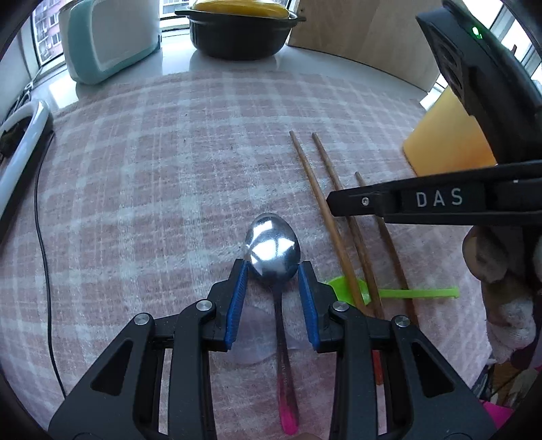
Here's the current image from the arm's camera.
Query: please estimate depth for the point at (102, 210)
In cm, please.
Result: Around 11.7 cm.
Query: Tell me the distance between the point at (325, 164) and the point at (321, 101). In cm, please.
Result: Around 10.7 cm.
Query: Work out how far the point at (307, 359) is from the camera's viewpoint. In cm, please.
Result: Around 11.0 cm.
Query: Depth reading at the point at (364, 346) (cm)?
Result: Around 5.4 cm.
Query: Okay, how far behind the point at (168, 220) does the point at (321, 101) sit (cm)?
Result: Around 9.9 cm.
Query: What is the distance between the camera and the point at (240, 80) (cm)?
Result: Around 21.0 cm.
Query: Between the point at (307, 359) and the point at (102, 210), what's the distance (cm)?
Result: Around 17.6 cm.
